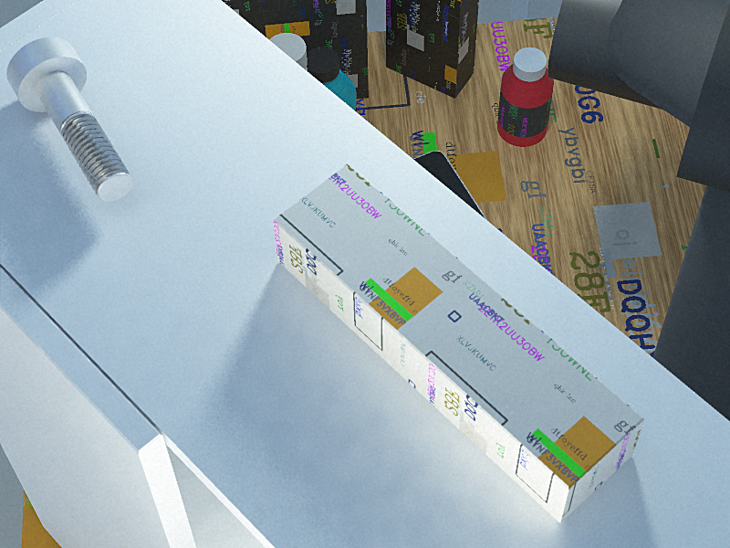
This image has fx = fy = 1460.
camera to the bottle at pixel (525, 99) distance pls
134.6 centimetres
camera to the bolt at pixel (58, 94) distance pls
74.3 centimetres
camera to the box at pixel (457, 342) distance pls
65.1 centimetres
camera to the surface at (102, 264) distance pls
72.1 centimetres
camera to the surface at (457, 64) distance pls
139.5 centimetres
camera to the surface at (273, 10) distance pls
131.9 centimetres
